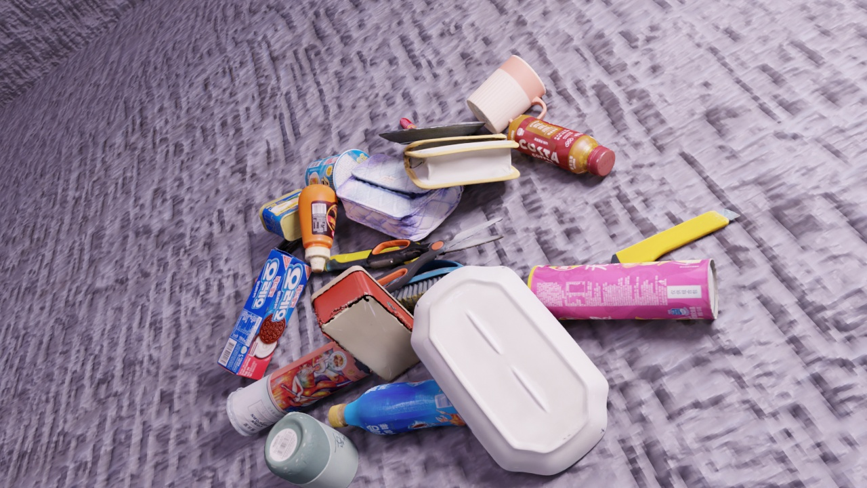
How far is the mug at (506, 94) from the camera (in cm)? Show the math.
Opposite edges: (478, 120), (533, 69)
Actual size across the line of sight ≈ 12.4 cm
Size in the image = √((533 - 478)² + (120 - 69)²) = 75 px
Focal length ≈ 620 px
Distance from the camera = focal length · actual size / size in the image = 620 · 12.4 / 75 = 102.5 cm
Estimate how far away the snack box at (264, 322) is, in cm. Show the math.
Opposite edges: (293, 256), (237, 375)
Actual size across the line of sight ≈ 21.3 cm
Size in the image = √((293 - 237)² + (375 - 256)²) = 132 px
Distance from the camera = focal length · actual size / size in the image = 620 · 21.3 / 132 = 100.0 cm
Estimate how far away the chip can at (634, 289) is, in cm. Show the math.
Opposite edges: (531, 289), (717, 289)
Actual size across the line of sight ≈ 22.3 cm
Size in the image = 717 - 531 = 186 px
Distance from the camera = focal length · actual size / size in the image = 620 · 22.3 / 186 = 74.3 cm
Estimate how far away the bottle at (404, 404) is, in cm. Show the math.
Opposite edges: (328, 417), (450, 401)
Actual size across the line of sight ≈ 15.9 cm
Size in the image = √((450 - 328)² + (417 - 401)²) = 123 px
Distance from the camera = focal length · actual size / size in the image = 620 · 15.9 / 123 = 80.1 cm
